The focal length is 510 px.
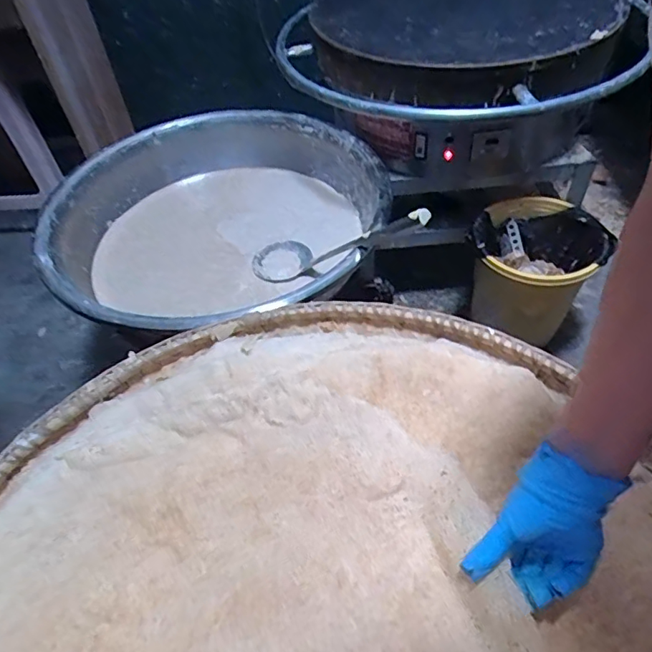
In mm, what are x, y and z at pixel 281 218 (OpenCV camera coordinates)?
(-91, -219, 1037)

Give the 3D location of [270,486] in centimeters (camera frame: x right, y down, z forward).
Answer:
(-5.9, 17.1, 54.5)

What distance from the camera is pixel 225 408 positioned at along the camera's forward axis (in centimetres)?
59.4

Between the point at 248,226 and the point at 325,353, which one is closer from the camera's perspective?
the point at 325,353

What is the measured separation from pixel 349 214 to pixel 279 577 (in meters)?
0.700

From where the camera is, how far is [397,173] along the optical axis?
0.978m

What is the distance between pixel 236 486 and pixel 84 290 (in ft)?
1.841

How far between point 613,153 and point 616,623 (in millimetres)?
1371

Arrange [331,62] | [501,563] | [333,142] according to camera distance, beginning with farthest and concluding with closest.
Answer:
[333,142]
[331,62]
[501,563]

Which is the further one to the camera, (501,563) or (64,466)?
(64,466)

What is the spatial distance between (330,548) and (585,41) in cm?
83.6

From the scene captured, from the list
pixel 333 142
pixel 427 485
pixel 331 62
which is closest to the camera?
pixel 427 485

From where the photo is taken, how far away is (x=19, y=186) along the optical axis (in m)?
2.011

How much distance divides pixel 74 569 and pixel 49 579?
2.2cm

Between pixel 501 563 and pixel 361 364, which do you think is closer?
pixel 501 563

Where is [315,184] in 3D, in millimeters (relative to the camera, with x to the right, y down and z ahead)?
(-22, -305, 1097)

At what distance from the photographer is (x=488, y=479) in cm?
54.0

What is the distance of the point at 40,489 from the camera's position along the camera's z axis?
537mm

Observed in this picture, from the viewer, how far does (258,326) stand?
691 mm

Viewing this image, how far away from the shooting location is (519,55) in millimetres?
803

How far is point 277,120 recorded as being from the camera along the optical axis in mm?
1087

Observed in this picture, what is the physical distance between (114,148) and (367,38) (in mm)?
561

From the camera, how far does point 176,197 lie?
1.160 metres
